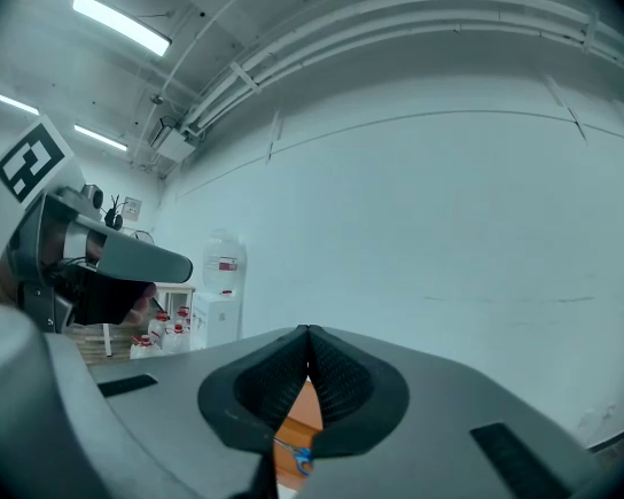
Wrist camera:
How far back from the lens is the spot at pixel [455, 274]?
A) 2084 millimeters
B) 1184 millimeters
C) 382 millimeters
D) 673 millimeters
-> D
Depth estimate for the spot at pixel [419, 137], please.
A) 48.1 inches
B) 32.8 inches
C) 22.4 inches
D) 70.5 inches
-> B
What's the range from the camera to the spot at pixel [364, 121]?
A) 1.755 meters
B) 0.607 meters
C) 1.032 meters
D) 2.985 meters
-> C
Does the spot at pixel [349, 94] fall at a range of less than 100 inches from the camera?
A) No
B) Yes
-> B
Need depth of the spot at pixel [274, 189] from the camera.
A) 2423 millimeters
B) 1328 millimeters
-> B
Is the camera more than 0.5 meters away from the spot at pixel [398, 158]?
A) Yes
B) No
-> A
